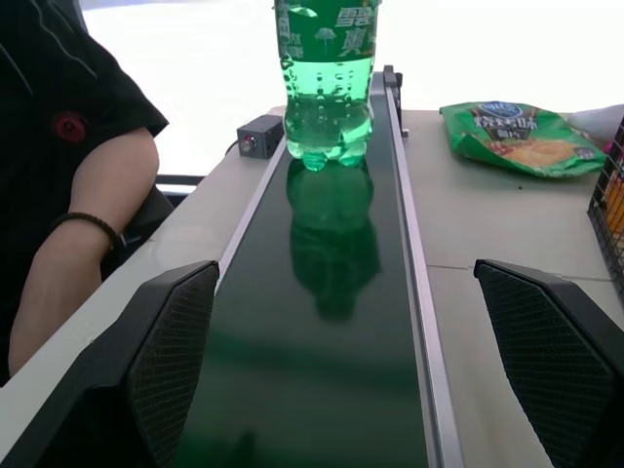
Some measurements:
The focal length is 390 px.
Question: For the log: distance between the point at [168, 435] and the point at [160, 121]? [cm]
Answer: 63.7cm

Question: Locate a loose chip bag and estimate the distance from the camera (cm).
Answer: [516, 136], 44.0cm

